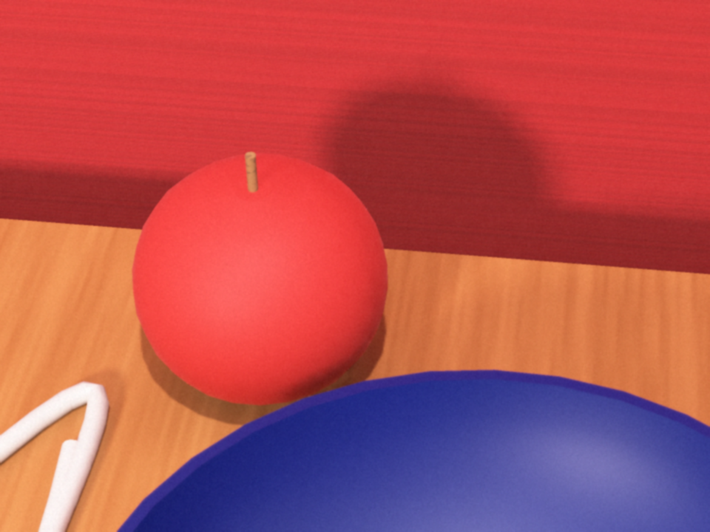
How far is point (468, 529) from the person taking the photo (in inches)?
15.35

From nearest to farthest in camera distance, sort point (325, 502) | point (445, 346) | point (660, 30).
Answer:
point (325, 502)
point (445, 346)
point (660, 30)

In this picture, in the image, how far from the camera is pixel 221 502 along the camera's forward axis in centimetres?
37.5

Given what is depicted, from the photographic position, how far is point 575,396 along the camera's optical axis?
1.262ft

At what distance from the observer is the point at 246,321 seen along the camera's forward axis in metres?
0.40

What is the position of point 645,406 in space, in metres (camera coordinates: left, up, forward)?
(-0.064, -0.031, 0.380)

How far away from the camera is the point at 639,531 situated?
0.38m

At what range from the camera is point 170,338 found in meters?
0.41

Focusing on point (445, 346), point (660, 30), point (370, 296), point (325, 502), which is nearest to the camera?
point (325, 502)

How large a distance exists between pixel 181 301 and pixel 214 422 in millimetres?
43

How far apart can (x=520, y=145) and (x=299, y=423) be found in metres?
0.17

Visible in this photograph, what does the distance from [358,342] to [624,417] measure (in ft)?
0.23

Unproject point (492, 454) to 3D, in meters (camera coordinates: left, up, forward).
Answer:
(-0.031, -0.042, 0.392)

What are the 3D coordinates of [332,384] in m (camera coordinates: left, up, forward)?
(0.006, -0.030, 0.441)

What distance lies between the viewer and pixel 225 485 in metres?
0.38

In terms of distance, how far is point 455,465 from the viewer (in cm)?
39.2

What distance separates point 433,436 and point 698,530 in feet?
0.20

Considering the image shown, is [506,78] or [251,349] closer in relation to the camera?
[251,349]

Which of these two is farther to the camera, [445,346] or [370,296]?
[445,346]

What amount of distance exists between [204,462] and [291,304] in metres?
0.05

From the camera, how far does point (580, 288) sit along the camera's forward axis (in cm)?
46.5

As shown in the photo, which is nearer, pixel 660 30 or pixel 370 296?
pixel 370 296

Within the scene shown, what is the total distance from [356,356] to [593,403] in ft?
0.21
